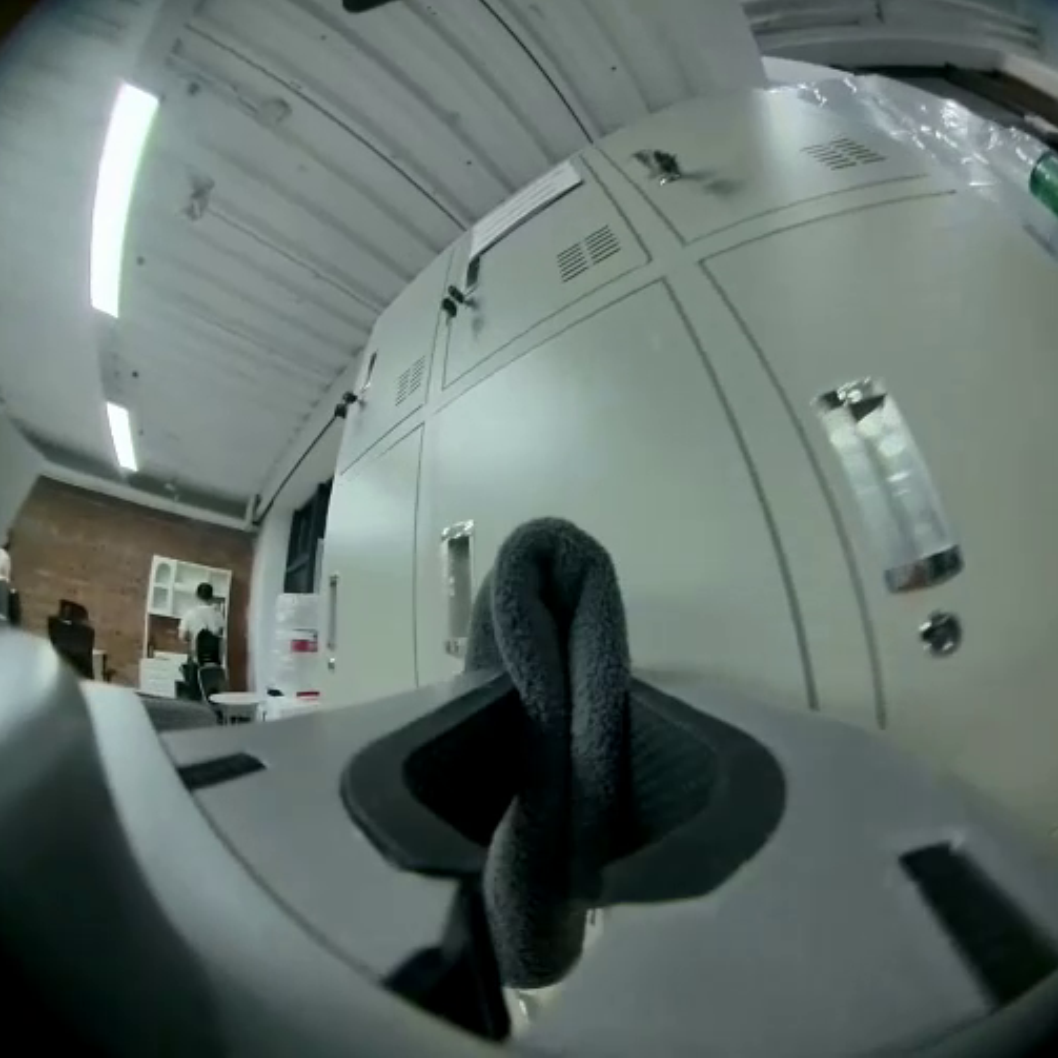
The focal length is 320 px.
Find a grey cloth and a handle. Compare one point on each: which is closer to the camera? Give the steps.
Grey cloth: at (550, 621), depth ≈ 9.3 cm
Handle: at (457, 539), depth ≈ 26.3 cm
Compare the depths: 9.3 < 26.3
Closer: grey cloth
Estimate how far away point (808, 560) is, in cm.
12.7
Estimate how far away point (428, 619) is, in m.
0.262
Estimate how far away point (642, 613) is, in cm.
16.6
